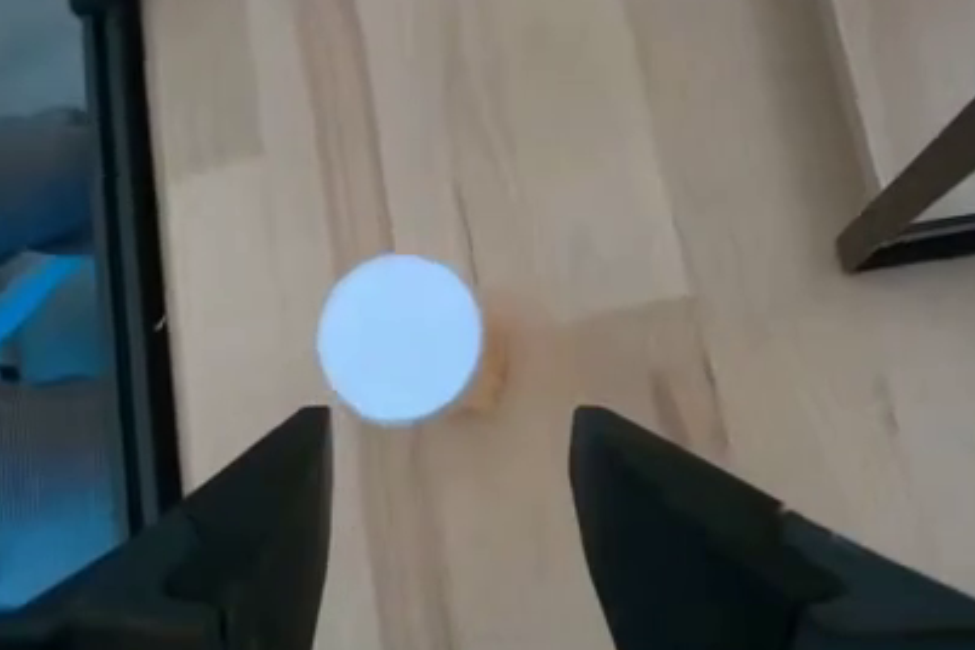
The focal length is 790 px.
Question: Tell me if the white cap at (401, 340) would slide into a 20 millimeters opening without touching the sides.
A) Yes
B) No
Answer: B) No

